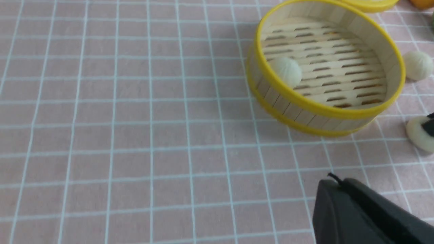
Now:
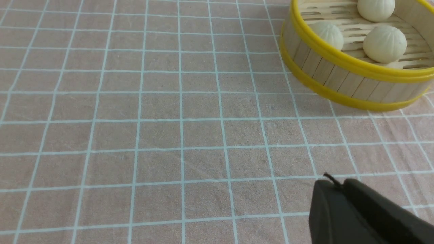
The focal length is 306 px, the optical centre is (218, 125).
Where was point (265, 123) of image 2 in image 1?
[228, 150]
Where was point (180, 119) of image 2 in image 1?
[150, 149]
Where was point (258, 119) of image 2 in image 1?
[222, 147]
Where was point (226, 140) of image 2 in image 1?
[192, 168]
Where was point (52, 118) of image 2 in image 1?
[31, 151]
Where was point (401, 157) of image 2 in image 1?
hidden
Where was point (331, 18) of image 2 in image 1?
[295, 43]
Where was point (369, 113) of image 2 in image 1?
[321, 139]
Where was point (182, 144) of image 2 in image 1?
[152, 173]
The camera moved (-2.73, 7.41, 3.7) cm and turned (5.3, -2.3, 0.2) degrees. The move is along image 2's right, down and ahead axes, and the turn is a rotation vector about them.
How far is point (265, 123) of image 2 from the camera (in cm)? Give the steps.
Same point in image 1: (228, 150)
Lens distortion: small
With the camera's turn undone = (228, 150) rotated by (-5.3, 2.3, -0.2) degrees = (241, 179)
Disparity in y = 179 - 123 = 56 px
Pixels from centre = 179 - 125 = 54 px
Depth = (focal length * move down - pixels from centre * move ahead) / disparity = (306 * 7.41 - 54 * 3.7) / 56 = (2267.46 - 199.8) / 56 = 2067.66 / 56 = 36.9 cm
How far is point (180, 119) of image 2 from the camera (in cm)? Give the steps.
Same point in image 1: (150, 149)
Lens distortion: small
With the camera's turn undone = (150, 149) rotated by (-5.3, 2.3, -0.2) degrees = (162, 178)
Disparity in y = 178 - 119 = 59 px
Pixels from centre = 178 - 125 = 53 px
Depth = (focal length * move down - pixels from centre * move ahead) / disparity = (306 * 7.41 - 53 * 3.7) / 59 = (2267.46 - 196.1) / 59 = 2071.36 / 59 = 35.1 cm
